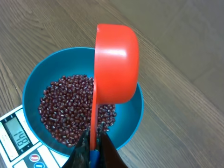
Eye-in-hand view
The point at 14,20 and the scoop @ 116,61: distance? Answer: 15.9 inches.
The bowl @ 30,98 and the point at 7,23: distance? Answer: 11.0 inches.
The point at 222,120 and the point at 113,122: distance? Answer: 11.5 inches.
